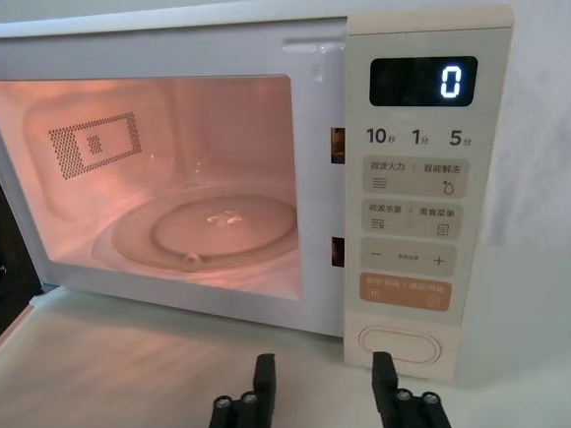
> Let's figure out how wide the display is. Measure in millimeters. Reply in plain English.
It measures about 23 millimetres.
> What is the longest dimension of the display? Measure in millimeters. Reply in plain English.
52 millimetres, roughly.
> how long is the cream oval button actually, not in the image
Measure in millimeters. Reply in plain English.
My estimate is 57 millimetres.
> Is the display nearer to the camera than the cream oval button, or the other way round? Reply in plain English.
The display, by the look of it.
